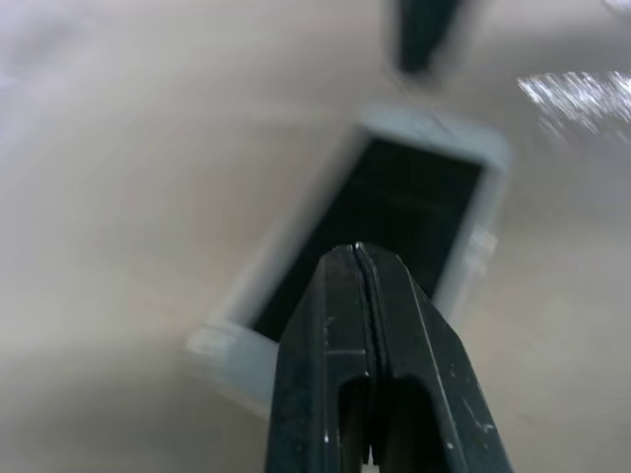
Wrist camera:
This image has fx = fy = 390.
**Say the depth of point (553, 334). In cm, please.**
approx. 10.4 cm

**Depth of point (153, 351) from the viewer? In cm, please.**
approx. 10.9 cm

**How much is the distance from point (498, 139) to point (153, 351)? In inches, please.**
approx. 5.4 in

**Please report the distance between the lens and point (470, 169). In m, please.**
approx. 0.135 m

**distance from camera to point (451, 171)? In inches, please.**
approx. 5.3 in

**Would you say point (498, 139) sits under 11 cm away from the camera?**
no

